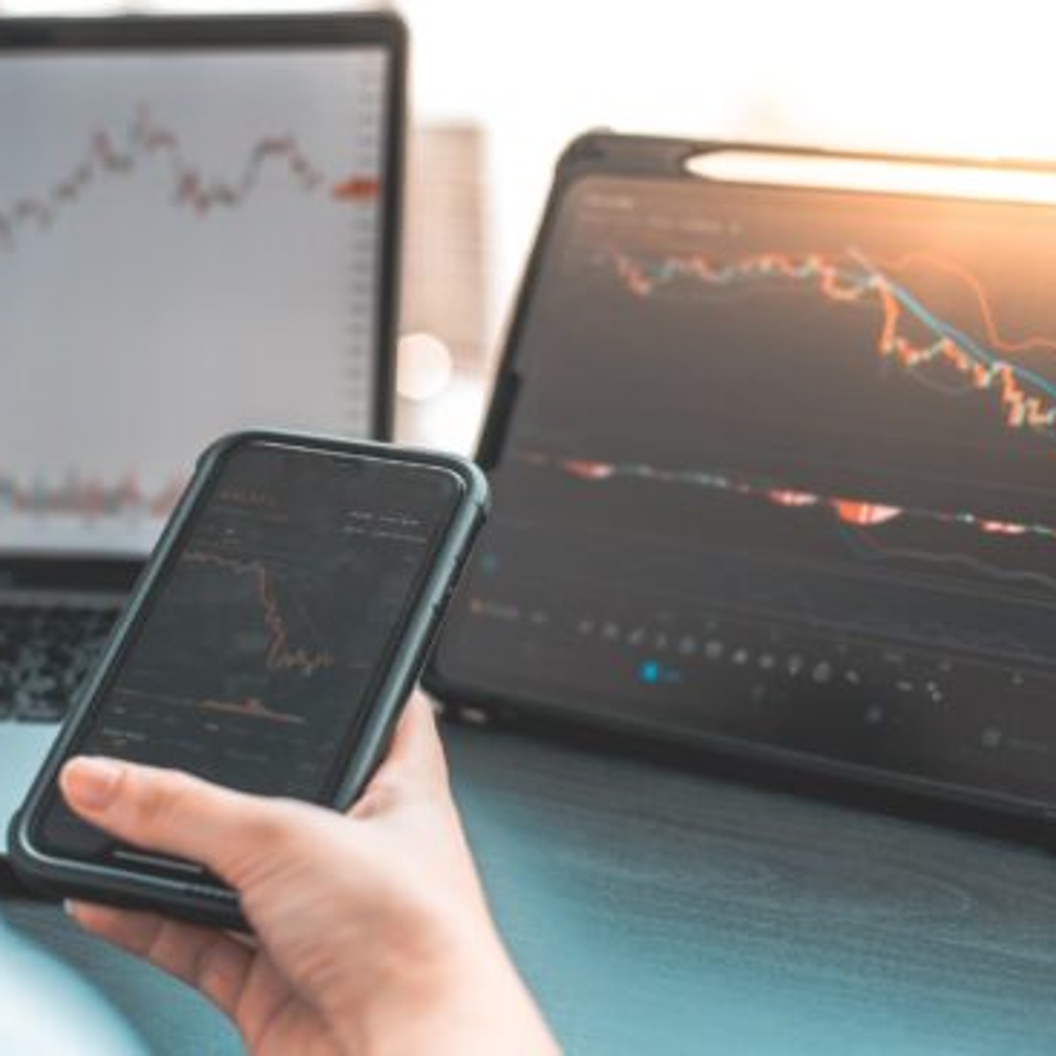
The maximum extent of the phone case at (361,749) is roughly 6 in.
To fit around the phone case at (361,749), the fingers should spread 3 in.
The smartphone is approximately 3 in in width.
